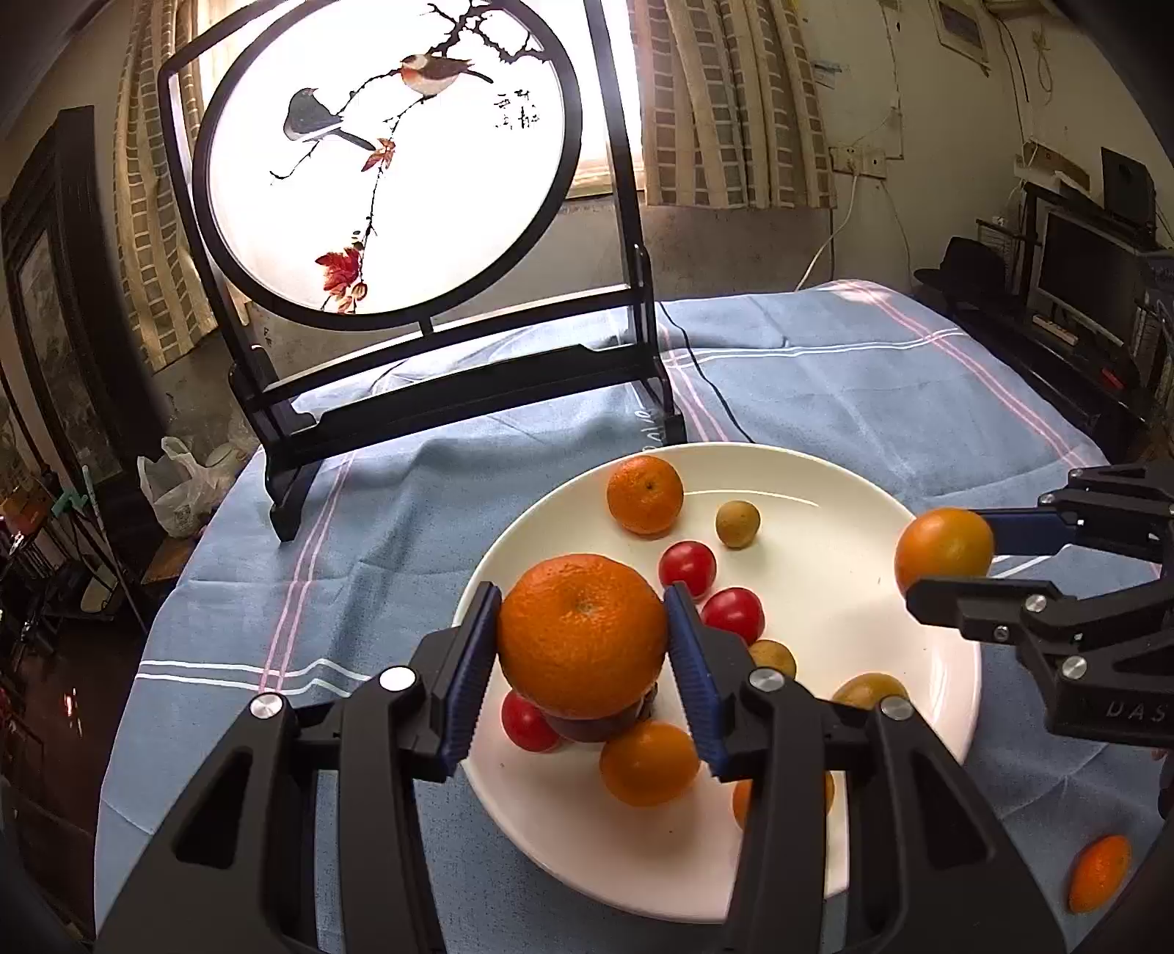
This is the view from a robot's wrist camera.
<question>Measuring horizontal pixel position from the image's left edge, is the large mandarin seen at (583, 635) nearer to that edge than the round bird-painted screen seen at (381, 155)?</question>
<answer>No.</answer>
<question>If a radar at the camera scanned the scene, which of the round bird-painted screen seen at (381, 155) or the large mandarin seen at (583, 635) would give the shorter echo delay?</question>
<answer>The large mandarin.</answer>
